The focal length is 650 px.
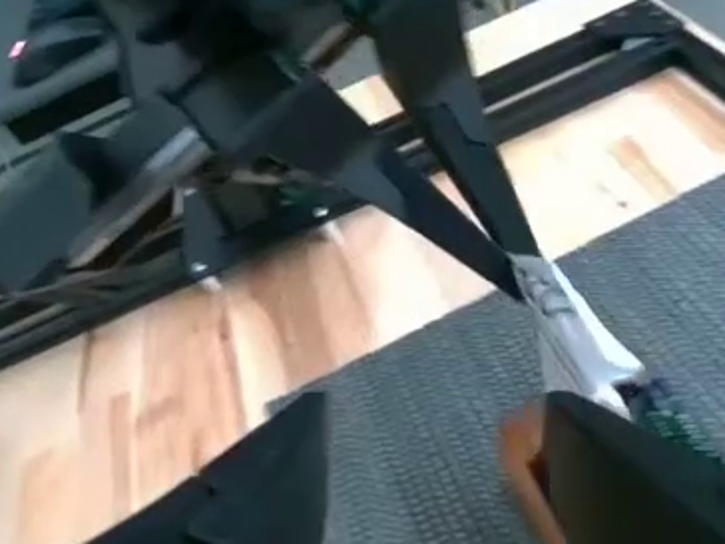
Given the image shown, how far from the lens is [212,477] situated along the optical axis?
0.238ft

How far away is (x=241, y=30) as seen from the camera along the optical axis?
0.455 feet

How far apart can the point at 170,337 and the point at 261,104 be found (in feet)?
1.310

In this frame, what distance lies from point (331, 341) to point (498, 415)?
13.4 cm

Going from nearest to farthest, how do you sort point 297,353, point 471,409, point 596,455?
1. point 596,455
2. point 471,409
3. point 297,353

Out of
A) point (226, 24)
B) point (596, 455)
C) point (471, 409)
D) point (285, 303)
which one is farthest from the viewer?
point (285, 303)

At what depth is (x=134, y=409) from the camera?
47.1 cm

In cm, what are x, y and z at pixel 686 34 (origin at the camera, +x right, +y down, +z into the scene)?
(25.9, -18.9, 51.4)

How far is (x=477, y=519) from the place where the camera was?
0.332 m

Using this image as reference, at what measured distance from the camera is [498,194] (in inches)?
6.00

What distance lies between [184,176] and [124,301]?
413mm

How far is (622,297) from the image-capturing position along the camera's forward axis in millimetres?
392

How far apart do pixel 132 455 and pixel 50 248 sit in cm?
34.2

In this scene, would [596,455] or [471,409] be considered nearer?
[596,455]

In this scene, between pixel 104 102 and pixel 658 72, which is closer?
pixel 658 72

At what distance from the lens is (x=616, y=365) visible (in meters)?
0.115

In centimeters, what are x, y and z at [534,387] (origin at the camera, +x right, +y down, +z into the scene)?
(10.1, 6.8, 37.2)

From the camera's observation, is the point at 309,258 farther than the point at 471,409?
Yes

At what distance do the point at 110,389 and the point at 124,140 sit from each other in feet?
1.263

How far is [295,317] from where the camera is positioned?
1.563ft

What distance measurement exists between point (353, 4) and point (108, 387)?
0.427 meters

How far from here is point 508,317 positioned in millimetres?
411

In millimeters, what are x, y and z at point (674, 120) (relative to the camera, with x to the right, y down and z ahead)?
(233, -113, 478)
